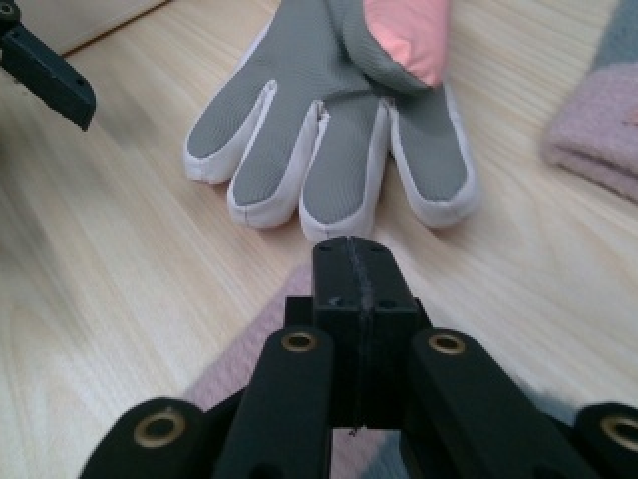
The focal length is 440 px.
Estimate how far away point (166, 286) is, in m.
0.173
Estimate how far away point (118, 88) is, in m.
0.245
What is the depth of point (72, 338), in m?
0.167
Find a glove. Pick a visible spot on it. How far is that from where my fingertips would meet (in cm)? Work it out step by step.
Where the fingertips would meet: pixel (338, 264), depth ≈ 11.2 cm
Glove: pixel (294, 130), depth ≈ 17.2 cm
Ahead = object depth - fingertip depth = 17.2 - 11.2 = 6.0 cm
Right of the fingertips ≈ -1.3 cm
Down from the fingertips ≈ -4.9 cm
Distance = sqrt(ahead^2 + right^2 + down^2) = sqrt(6.0^2 + (-1.3)^2 + (-4.9)^2) = 7.9 cm
